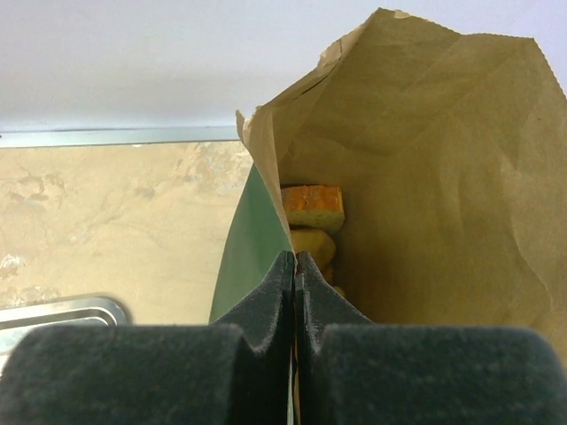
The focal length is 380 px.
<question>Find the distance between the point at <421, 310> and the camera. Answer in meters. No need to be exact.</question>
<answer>Approximately 0.20 metres.</answer>
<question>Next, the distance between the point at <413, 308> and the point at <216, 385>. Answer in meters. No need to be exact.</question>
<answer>I get 0.19 metres.</answer>
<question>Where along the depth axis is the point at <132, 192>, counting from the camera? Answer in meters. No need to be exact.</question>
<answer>Roughly 0.49 metres from the viewpoint.</answer>
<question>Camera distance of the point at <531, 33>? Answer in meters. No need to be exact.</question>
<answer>I'd estimate 0.44 metres.</answer>
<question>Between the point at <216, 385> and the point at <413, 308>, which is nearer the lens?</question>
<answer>Going with the point at <216, 385>.</answer>
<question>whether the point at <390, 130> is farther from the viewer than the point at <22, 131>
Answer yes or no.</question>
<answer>No</answer>
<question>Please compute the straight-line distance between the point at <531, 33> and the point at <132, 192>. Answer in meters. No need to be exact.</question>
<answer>It comes to 0.52 metres.</answer>
